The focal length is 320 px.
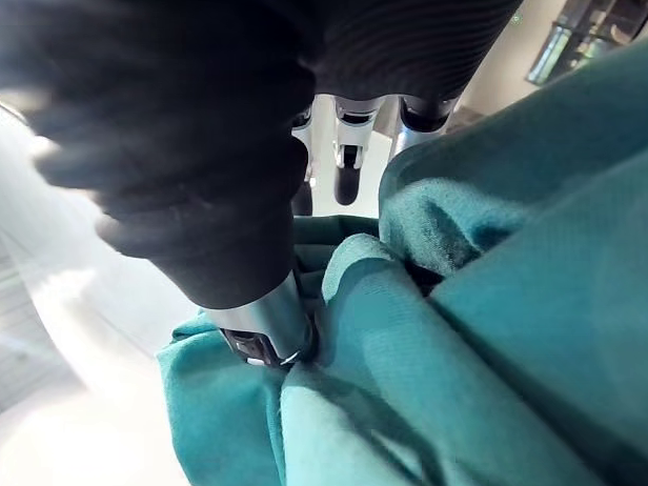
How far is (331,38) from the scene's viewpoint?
6.2cm

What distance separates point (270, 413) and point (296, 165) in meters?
0.068

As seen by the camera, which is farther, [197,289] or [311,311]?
[311,311]

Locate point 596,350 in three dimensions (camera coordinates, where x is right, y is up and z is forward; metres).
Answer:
(0.049, -0.019, 0.058)

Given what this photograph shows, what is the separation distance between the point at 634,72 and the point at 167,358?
129mm

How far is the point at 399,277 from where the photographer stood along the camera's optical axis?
0.072 metres

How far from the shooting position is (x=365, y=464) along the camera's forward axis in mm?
61

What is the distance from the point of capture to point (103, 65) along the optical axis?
0.038 m

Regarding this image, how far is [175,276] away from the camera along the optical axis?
0.207 feet

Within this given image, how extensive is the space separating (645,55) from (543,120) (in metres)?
0.021

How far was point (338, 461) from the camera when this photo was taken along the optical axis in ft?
0.207

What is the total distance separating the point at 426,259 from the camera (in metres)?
0.077

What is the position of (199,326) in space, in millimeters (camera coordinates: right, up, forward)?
(-40, -27, 99)

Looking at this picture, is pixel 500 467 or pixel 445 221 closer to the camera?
pixel 500 467

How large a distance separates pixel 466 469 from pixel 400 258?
4.4cm

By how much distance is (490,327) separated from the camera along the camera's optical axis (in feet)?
0.211

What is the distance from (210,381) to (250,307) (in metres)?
0.036

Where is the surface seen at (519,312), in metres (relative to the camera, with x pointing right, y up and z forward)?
(0.038, -0.014, 0.063)

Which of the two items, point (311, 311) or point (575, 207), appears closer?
point (575, 207)

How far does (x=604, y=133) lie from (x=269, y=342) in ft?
0.277

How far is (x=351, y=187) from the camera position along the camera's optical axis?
19.6 centimetres
